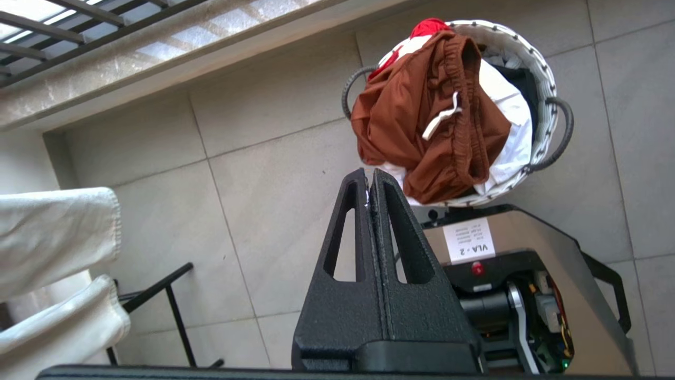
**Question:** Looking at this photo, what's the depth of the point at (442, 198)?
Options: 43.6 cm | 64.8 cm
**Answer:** 64.8 cm

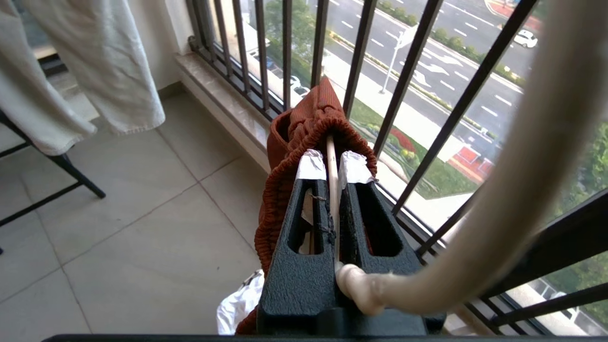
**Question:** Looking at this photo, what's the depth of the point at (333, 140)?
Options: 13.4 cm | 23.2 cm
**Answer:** 13.4 cm

